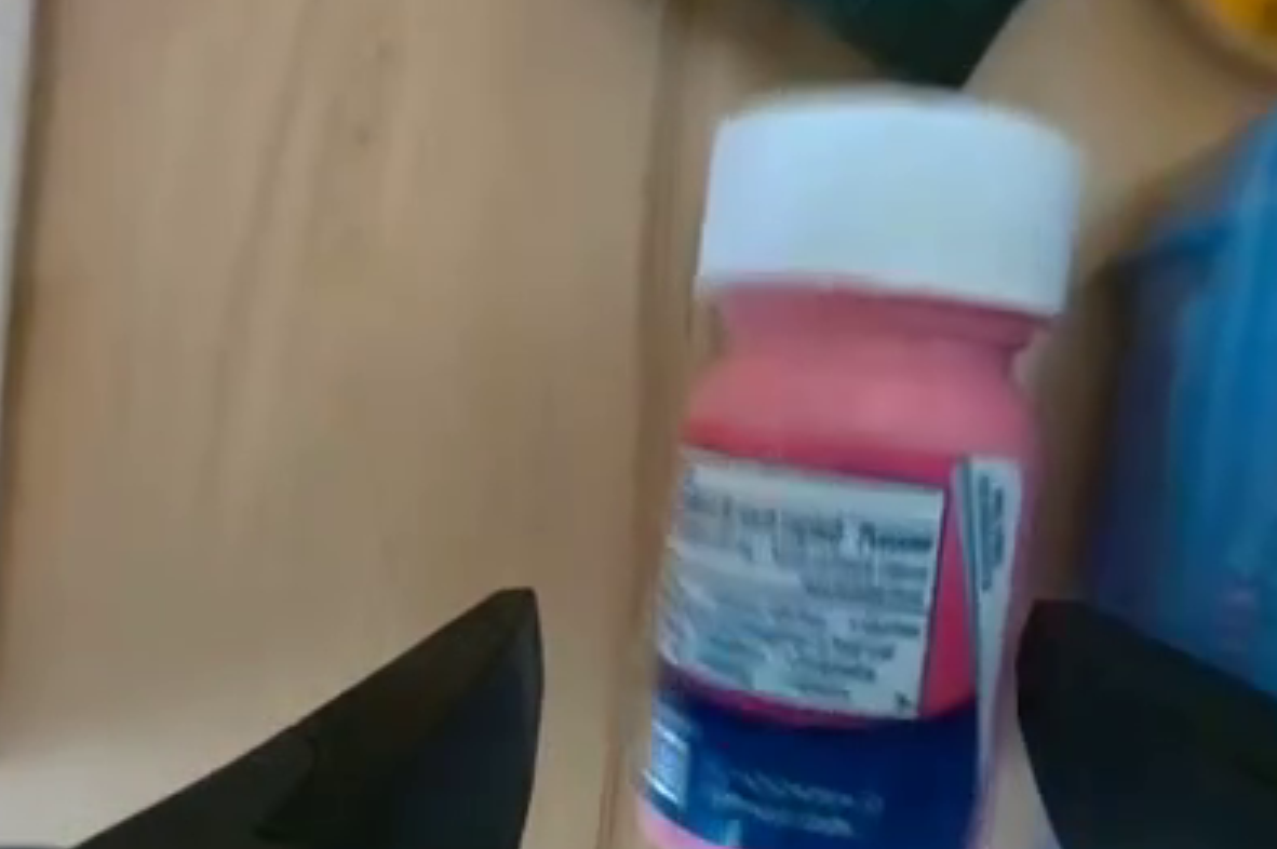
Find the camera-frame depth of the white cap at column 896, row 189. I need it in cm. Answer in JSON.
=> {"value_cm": 10.4}
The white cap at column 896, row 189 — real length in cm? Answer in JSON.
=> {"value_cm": 3.9}
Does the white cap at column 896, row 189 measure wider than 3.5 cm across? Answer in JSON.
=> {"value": false}
